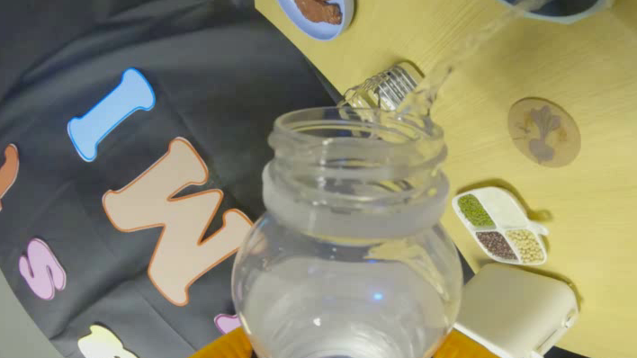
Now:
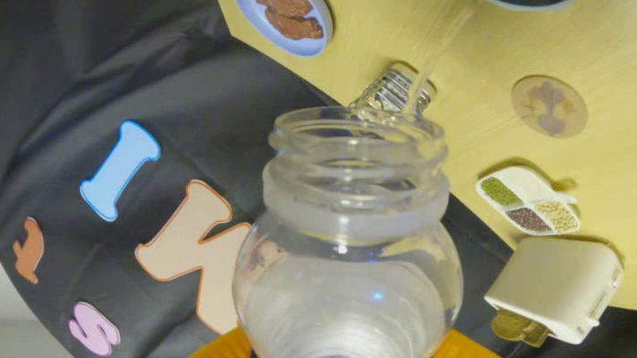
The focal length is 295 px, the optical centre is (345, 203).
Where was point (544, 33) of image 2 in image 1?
[557, 58]
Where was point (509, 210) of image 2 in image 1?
[480, 231]
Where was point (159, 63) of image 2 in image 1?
[180, 19]
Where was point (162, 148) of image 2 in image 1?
[157, 101]
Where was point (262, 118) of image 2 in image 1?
[260, 92]
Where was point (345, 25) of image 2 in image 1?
[365, 16]
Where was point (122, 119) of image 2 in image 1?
[128, 66]
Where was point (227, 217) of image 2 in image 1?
[202, 180]
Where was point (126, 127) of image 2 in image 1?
[129, 74]
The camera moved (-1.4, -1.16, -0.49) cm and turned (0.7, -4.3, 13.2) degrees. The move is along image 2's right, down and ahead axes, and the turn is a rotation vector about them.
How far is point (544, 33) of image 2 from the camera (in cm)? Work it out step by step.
Match in image 1: (557, 58)
Lens distortion: too large to triangulate
Depth ≈ 16.0 cm
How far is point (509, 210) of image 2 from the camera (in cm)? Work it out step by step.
Match in image 1: (480, 231)
Lens distortion: too large to triangulate
Depth ≈ 42.7 cm
